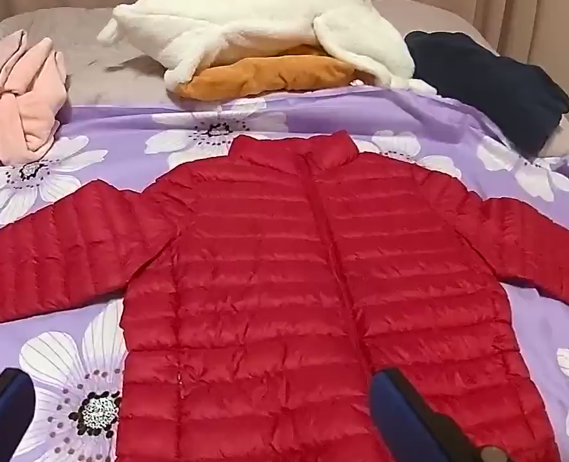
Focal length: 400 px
Comparing the spot at pixel (49, 374) with the spot at pixel (52, 131), the nearer to the camera is the spot at pixel (49, 374).
The z-distance from the camera to the spot at pixel (172, 342) is 342 mm.
Seen from the camera, the spot at pixel (220, 435) lies at a depth of 284 mm.
Measured point to point, the spot at pixel (423, 210) and the spot at pixel (172, 342) are 355 mm apart.
The distance separating the spot at pixel (220, 435) and the spot at pixel (52, 131) is roughly 637 mm.
The vector from the spot at pixel (173, 444) to the spot at pixel (483, 130) has a length of 703 mm.
From where the picture was taken, the spot at pixel (173, 444) is about 277 mm away.
